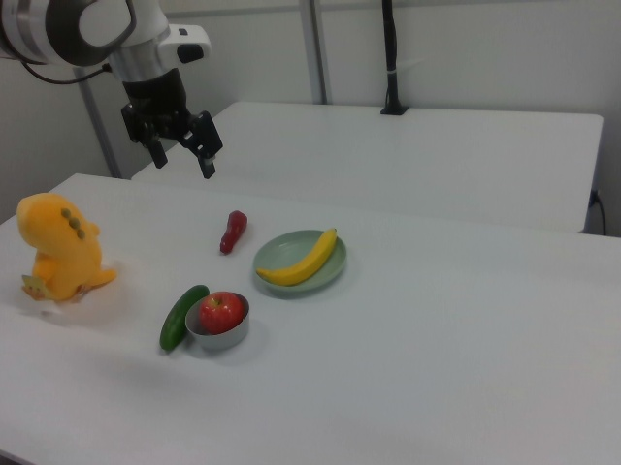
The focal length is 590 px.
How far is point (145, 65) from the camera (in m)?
0.733
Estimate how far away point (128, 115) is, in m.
0.848
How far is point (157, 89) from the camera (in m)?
0.764
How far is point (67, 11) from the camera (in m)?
0.611
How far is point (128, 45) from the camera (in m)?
0.715
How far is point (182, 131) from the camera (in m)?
0.818
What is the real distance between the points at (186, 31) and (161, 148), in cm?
19.9
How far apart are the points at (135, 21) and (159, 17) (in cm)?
4.1
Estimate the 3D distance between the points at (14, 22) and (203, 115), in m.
0.249
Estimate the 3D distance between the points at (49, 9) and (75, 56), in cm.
5.2
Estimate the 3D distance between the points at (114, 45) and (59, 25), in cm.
6.5
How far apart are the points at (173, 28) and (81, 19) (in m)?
0.166
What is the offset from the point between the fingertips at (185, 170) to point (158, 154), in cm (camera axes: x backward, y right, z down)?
-0.4, -4.2, -2.4
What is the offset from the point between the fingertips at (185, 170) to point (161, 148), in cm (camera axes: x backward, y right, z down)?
-0.7, -3.8, -3.3
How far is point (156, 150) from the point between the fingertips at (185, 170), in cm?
5.3
